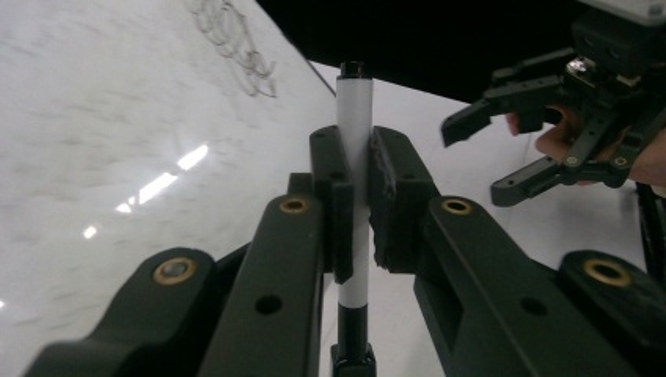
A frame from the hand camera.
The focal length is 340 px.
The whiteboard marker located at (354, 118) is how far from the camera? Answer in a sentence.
I'd say 105 mm.

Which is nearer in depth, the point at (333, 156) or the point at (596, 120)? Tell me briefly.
Looks like the point at (333, 156).

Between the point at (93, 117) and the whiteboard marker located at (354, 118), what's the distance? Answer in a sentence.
That's roughly 162 mm.

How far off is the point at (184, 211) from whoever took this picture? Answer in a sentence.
Its depth is about 201 mm.

